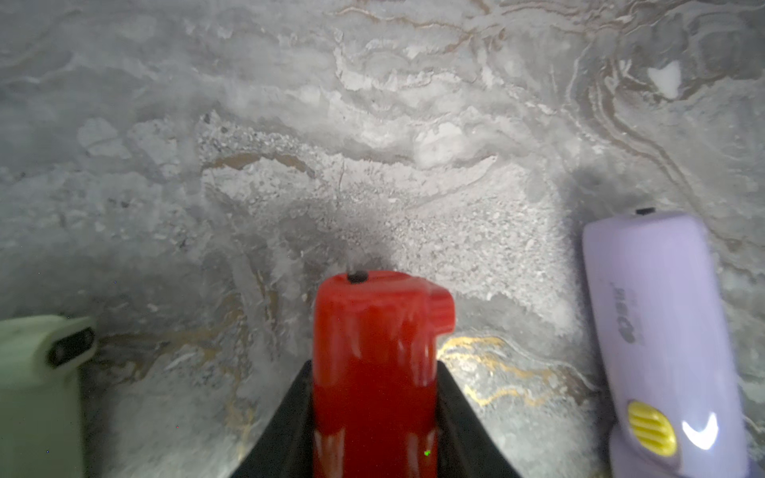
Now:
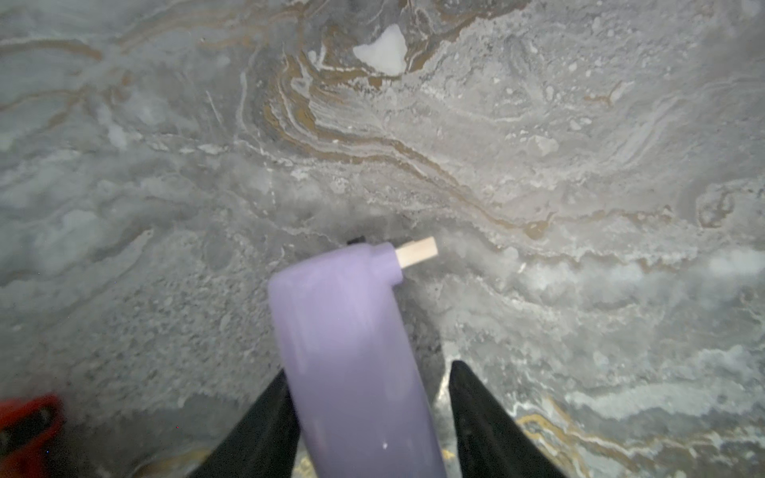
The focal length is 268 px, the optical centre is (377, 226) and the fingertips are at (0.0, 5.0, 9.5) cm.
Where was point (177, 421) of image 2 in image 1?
[483, 310]
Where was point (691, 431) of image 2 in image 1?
out of view
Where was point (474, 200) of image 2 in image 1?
[700, 210]
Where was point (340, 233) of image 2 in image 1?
[614, 204]
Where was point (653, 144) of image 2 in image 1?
out of view
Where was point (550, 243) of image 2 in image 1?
[740, 258]
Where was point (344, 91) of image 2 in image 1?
[636, 98]
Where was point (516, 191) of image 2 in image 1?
[727, 212]
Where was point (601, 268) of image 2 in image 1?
out of view
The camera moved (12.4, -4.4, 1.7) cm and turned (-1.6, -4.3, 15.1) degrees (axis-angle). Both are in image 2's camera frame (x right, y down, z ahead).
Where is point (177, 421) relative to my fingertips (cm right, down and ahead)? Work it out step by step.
In image 1: (483, 310)
Lens distortion: small
Corrected for the turn = (483, 310) rotated by (1.6, 4.3, -15.1) degrees = (524, 271)
Parallax in x = 524 - 177 = 347 px
Pixels from centre = 524 - 377 = 147 px
Depth = (focal length × move right - pixels from centre × move ahead) / parallax = (268 × 12.4 - 147 × 1.7) / 347 = (3323.2 - 249.9) / 347 = 3073.3 / 347 = 8.9 cm
Right of the camera ≈ -6.6 cm
Down from the camera ≈ 6.1 cm
From the fingertips = (right, down, depth) - fingertips = (-6.6, 6.1, 8.9) - (0.0, 5.0, 9.5) = (-6.6, 1.1, -0.6) cm
Between the fingers? no
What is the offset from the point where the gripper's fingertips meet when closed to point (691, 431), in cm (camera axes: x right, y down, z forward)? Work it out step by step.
In image 1: out of view, so can't triangulate
Depth by eye ≈ 10.7 cm
Right of the camera ≈ 12.6 cm
Down from the camera ≈ 7.7 cm
From the fingertips = (right, down, depth) - fingertips = (12.6, 7.7, 10.7) - (0.0, 5.0, 9.5) = (12.6, 2.7, 1.2) cm
Between the fingers? no
